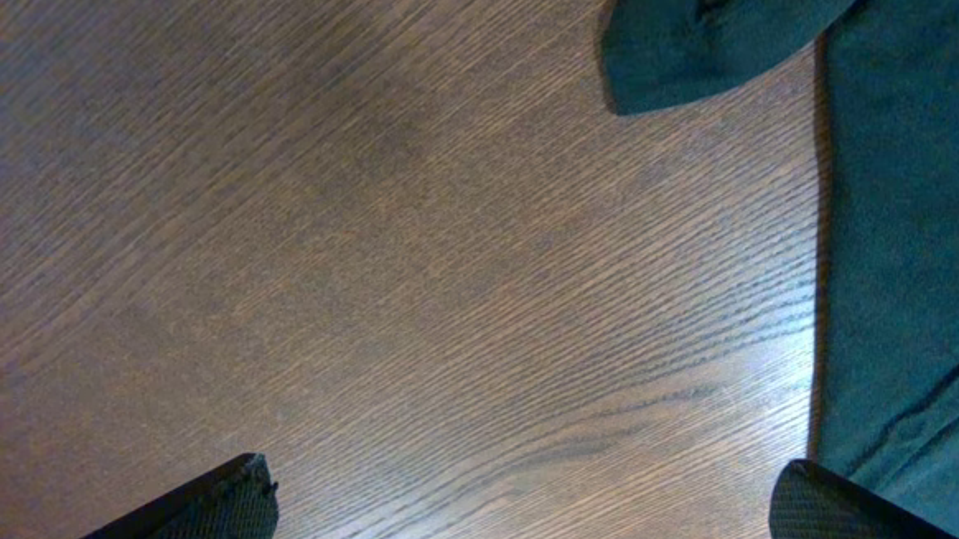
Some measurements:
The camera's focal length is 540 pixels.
TCP to the dark garment at (940, 60) along tool axis	12 cm
Wrist camera up/down from the gripper's centerline toward the dark garment at (940, 60)	up
fingertip-to-dark garment at (940, 60) lateral offset	14 cm right
